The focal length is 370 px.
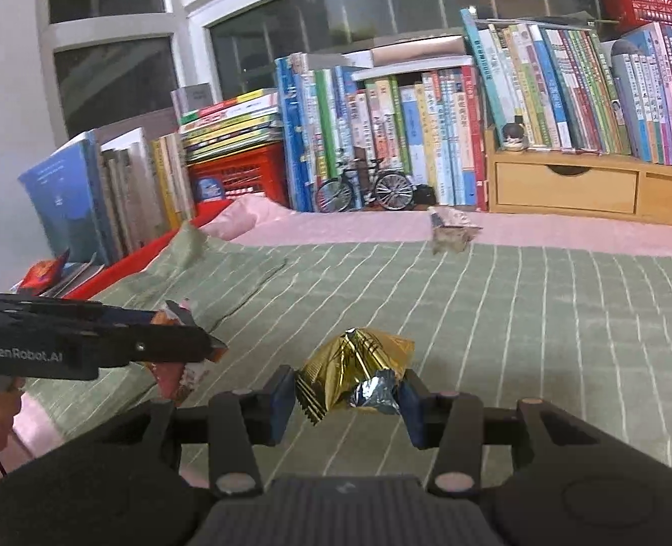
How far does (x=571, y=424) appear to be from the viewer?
69mm

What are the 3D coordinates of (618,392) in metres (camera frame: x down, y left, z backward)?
(0.079, -0.189, -0.187)

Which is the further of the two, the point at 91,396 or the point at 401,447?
the point at 91,396

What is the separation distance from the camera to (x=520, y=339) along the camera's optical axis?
263mm

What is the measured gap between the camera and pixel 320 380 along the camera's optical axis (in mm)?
129

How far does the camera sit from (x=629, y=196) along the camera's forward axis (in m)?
0.424

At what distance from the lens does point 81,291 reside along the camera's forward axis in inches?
16.66

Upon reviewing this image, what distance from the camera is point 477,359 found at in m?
0.258

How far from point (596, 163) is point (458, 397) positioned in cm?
52.3

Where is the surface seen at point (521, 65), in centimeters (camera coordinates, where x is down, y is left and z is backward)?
(-33.1, -28.9, -47.0)

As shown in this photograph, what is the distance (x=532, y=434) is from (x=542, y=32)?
619mm

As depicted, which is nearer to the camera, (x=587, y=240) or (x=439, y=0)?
(x=587, y=240)

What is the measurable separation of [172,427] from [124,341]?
3.43 inches

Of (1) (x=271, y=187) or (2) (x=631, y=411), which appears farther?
(1) (x=271, y=187)

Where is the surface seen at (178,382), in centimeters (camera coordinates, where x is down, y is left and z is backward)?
(5.5, 8.1, -17.4)

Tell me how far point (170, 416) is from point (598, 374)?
26.2 centimetres

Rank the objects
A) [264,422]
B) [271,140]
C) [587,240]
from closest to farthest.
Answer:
[264,422] < [587,240] < [271,140]

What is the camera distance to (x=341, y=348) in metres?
0.133

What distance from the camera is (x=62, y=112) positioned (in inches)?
23.04

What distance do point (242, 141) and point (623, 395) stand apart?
67.5 centimetres

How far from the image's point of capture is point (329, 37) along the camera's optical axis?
79.8cm

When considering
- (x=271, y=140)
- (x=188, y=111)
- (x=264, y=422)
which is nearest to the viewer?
(x=264, y=422)

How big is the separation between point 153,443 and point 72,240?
63.5 centimetres
